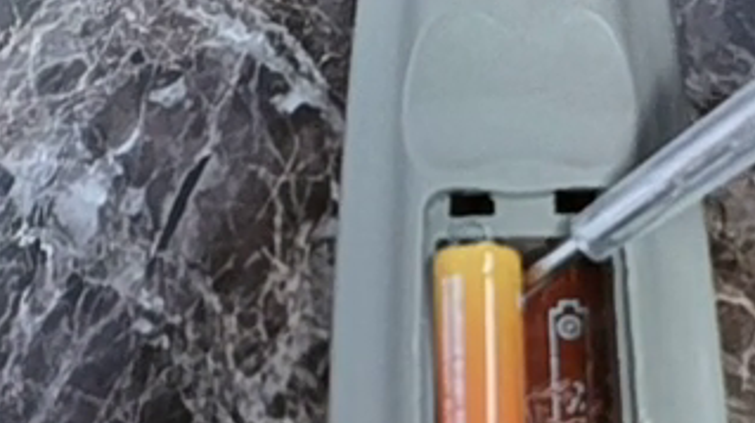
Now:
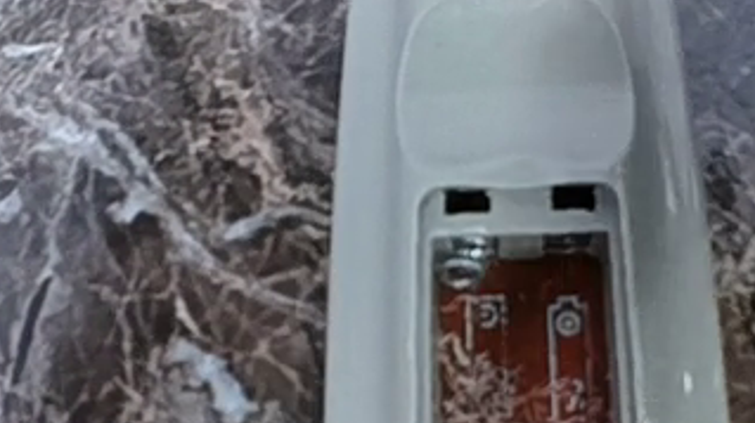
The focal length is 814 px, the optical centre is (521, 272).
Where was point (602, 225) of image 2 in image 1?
moved
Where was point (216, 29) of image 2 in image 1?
out of view
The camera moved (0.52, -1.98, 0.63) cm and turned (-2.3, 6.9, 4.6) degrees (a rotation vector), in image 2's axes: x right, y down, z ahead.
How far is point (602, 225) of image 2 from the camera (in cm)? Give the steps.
Same point in image 1: it moved, so can't triangulate
Depth ≈ 9.7 cm
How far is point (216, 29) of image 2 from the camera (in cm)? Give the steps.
Same point in image 1: out of view, so can't triangulate
Depth ≈ 12.6 cm
